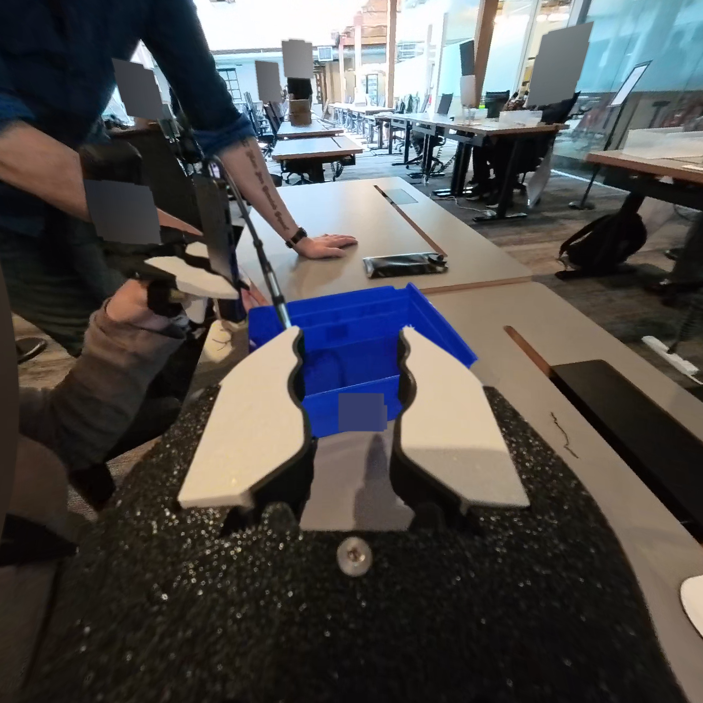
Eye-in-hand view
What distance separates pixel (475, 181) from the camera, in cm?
Approx. 336.4 cm.
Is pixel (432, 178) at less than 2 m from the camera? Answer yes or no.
No.
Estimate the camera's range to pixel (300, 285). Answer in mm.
Approx. 723 mm.
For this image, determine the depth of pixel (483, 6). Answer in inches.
Approx. 144.0 in.
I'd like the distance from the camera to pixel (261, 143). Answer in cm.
Approx. 412.0 cm.
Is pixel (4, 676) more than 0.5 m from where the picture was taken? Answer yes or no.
No.
